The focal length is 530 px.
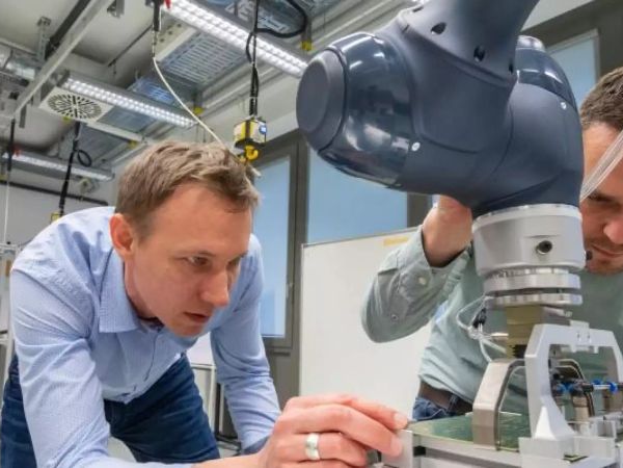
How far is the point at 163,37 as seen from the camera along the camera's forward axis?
349 centimetres

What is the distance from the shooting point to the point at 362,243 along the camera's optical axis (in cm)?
349

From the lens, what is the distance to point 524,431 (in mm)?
456

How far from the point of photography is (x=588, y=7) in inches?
104

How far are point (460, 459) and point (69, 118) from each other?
4.36 metres

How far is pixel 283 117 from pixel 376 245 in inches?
67.5

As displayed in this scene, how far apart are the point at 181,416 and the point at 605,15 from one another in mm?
2663

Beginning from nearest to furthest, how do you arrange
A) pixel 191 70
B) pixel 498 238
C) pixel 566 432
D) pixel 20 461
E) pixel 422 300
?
pixel 566 432 < pixel 498 238 < pixel 422 300 < pixel 20 461 < pixel 191 70

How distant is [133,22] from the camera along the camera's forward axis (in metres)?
3.90

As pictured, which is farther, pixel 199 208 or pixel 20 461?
pixel 20 461

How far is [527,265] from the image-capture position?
0.42 metres

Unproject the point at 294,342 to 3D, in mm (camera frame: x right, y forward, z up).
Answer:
(-131, 4307, -868)

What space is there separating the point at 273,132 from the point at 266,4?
5.84 ft

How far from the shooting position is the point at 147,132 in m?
5.06

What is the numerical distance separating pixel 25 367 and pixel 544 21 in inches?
117

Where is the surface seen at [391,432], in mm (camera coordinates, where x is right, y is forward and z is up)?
(70, 461, -172)

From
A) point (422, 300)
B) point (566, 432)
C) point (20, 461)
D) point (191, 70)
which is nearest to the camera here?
point (566, 432)

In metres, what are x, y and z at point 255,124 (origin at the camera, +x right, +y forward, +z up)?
(-0.18, 1.83, 0.37)

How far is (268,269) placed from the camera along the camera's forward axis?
495 cm

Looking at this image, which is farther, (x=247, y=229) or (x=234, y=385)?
(x=234, y=385)

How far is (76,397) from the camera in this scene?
0.92m

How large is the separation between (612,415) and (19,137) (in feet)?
21.3
